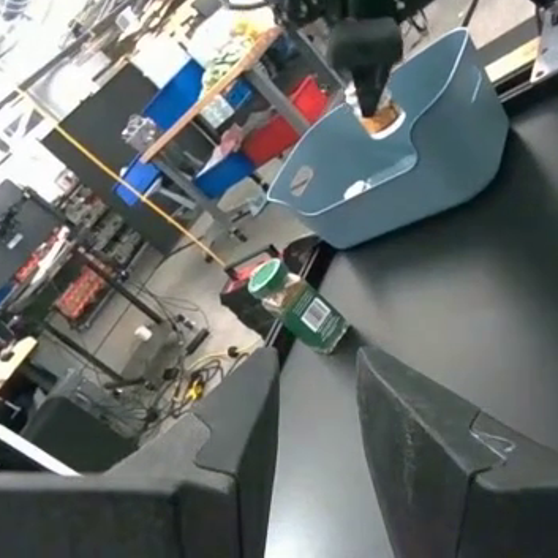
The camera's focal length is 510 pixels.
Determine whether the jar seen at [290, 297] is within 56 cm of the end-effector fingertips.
Yes.

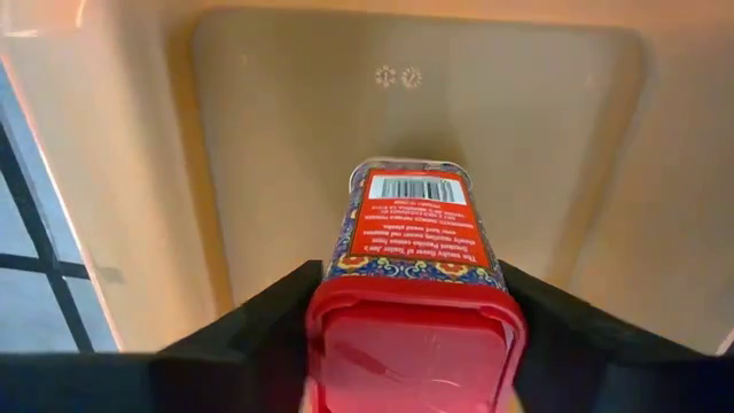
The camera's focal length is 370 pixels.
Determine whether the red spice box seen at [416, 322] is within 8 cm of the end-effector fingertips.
Yes.

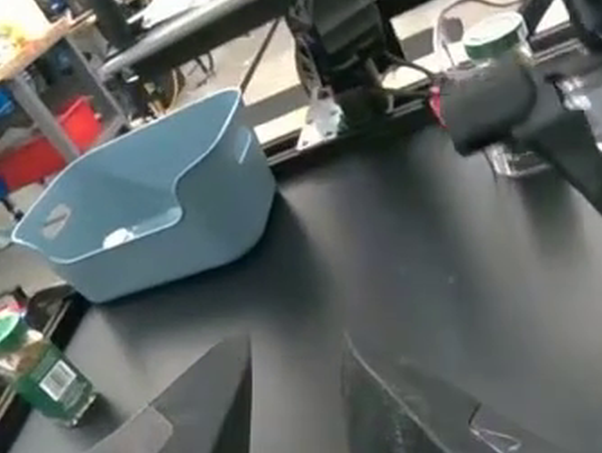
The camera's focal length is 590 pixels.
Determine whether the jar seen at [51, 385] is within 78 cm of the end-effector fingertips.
Yes.

